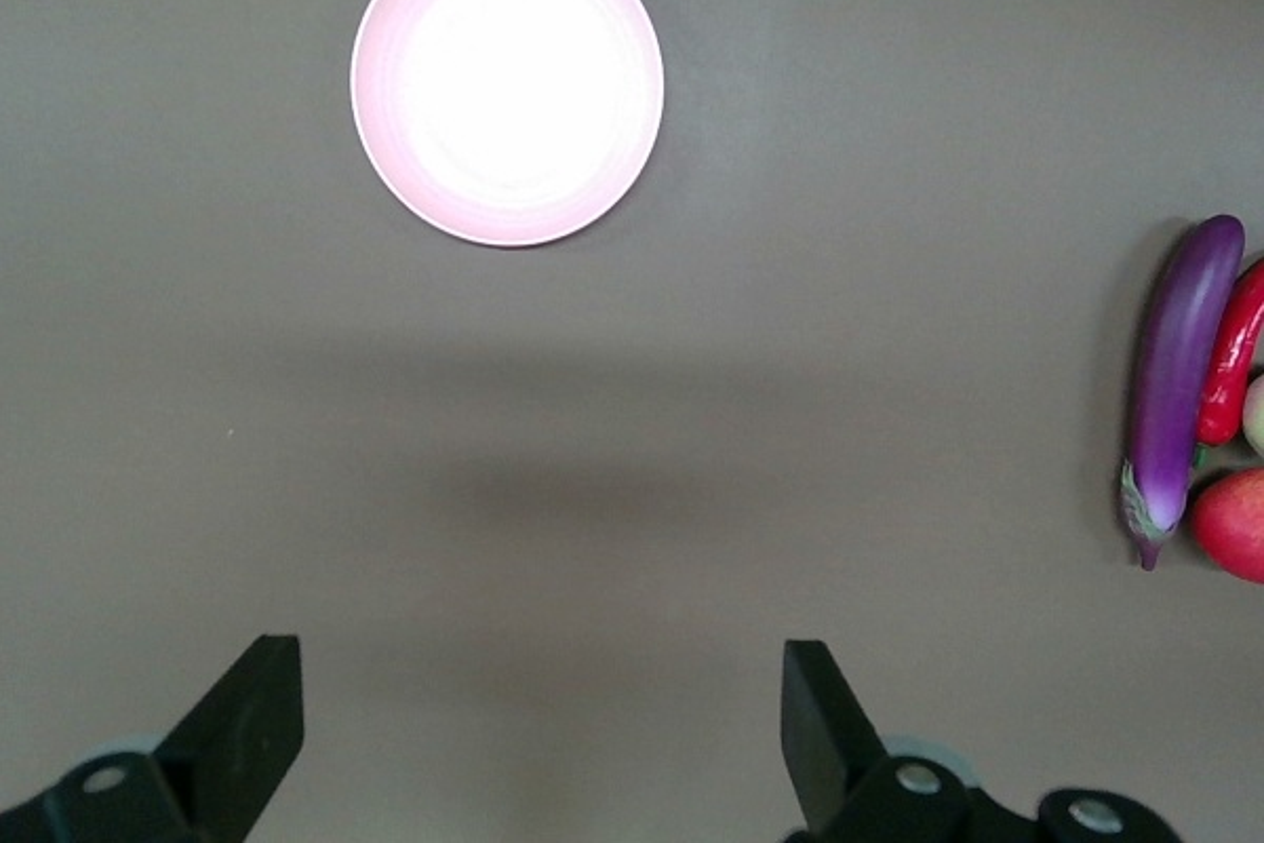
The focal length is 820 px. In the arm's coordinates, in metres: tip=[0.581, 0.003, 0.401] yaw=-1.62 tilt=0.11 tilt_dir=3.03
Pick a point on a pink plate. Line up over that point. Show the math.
Pink plate: at (508, 72)
Going straight down, the gripper lands at: (585, 320)
Gap right in the picture ≈ -0.044 m
Gap up in the picture ≈ 0.164 m
Picture right, in the arm's axes = (cos(yaw), sin(yaw)) = (cos(-1.62), sin(-1.62)) = (-0.049, -0.999)
Picture up, in the arm's axes = (-sin(yaw), cos(yaw)) = (0.999, -0.049)
Move = gap right × picture right + gap up × picture up = -0.044 × (-0.049, -0.999) + 0.164 × (0.999, -0.049) = (0.166, 0.036) m
New position = tip + move = (0.581, 0.003) + (0.166, 0.036) = (0.747, 0.039) m
Distance to move = √(0.166² + 0.036²) = 0.170 m
Lined up before the move (within 0.02 m)? 0.170 ≥ 0.02, so no
